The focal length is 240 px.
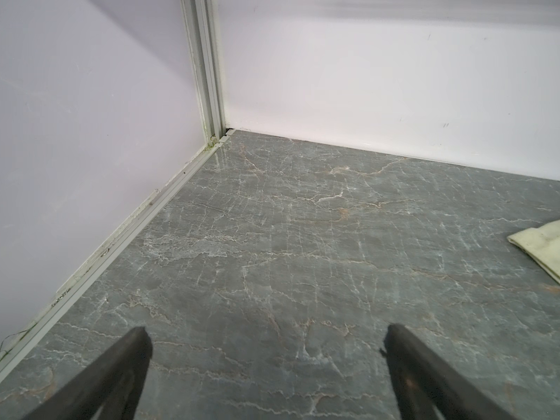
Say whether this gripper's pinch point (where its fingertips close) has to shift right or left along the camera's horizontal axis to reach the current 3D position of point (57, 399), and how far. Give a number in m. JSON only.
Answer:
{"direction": "left", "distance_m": 0.049}

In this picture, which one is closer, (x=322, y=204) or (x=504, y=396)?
(x=504, y=396)

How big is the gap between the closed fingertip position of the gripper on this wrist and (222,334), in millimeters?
117

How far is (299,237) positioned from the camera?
27.0 cm

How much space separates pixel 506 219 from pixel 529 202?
0.186 ft

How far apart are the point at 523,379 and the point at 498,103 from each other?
13.06 inches

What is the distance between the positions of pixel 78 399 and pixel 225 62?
1.518 ft

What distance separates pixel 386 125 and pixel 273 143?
0.189 metres

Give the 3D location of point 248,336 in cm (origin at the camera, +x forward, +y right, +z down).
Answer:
(19.4, -2.7, 9.7)

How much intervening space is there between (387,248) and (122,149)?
0.334 meters

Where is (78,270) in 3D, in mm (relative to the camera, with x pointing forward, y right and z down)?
(259, -236, 66)

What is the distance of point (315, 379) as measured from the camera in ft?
0.578

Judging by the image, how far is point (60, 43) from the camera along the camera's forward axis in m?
0.201

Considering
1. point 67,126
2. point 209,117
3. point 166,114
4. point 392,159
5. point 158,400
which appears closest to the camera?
point 158,400

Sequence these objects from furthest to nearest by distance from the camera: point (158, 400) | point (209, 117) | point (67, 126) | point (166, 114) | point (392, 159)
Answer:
point (209, 117) > point (392, 159) > point (166, 114) > point (67, 126) > point (158, 400)

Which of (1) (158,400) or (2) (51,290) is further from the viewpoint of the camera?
(2) (51,290)

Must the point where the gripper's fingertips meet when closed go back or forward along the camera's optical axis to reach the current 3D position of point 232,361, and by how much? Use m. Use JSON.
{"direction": "forward", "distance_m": 0.086}

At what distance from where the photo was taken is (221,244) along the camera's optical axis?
259 mm

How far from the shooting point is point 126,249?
247 mm

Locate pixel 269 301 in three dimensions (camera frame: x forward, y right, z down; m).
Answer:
(0.216, -0.010, 0.078)

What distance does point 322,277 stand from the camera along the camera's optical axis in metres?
0.236

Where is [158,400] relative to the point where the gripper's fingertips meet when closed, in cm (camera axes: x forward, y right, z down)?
(6.7, -7.8, 7.6)

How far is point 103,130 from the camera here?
25.5 centimetres

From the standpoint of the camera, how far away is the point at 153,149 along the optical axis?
1.088ft

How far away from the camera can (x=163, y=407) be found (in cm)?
15.9

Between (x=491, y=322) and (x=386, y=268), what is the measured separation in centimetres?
8.5

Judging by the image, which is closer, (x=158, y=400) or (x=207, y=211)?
(x=158, y=400)
